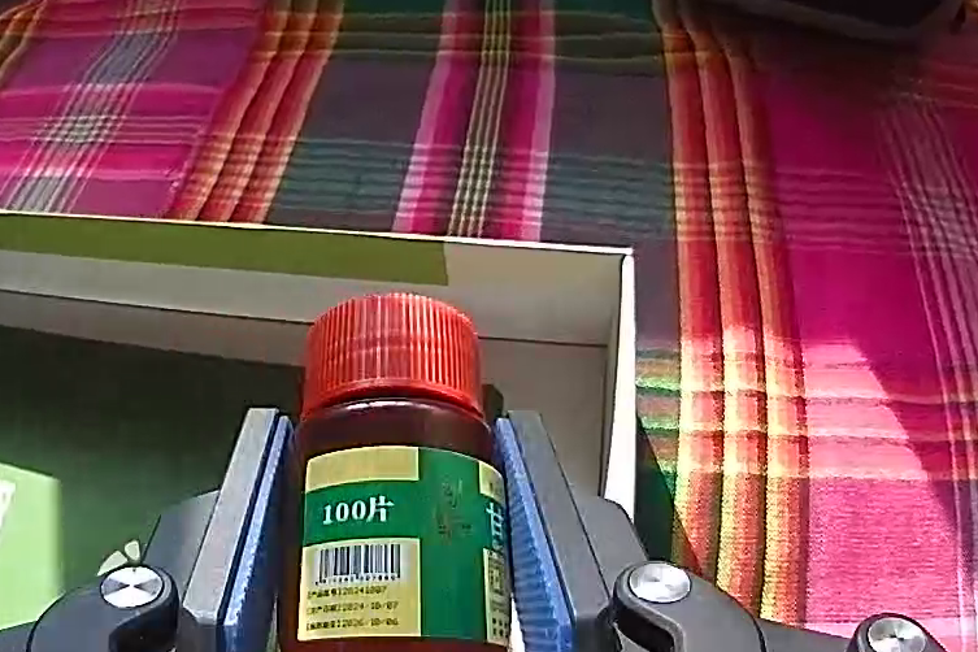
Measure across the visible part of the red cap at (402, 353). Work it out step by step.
True size ≈ 2.6 cm
Edge pixels: (305, 354), (478, 353)
Size in pixels = sqrt((478 - 305)^2 + (354 - 353)^2) = 173 px
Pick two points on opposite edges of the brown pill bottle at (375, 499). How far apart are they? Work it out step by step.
True size ≈ 3.0 cm
Edge pixels: (282, 499), (503, 499)
Size in pixels = 503 - 282 = 221 px
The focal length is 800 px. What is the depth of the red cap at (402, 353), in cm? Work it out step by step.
Distance = focal length * true size / size in pixels = 800 * 2.6 / 173 = 12.0 cm
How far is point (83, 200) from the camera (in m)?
0.236
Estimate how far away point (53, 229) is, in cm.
18.4
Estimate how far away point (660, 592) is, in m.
0.078
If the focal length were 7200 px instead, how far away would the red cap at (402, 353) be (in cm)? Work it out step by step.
Distance = focal length * true size / size in pixels = 7200 * 2.6 / 173 = 108.2 cm
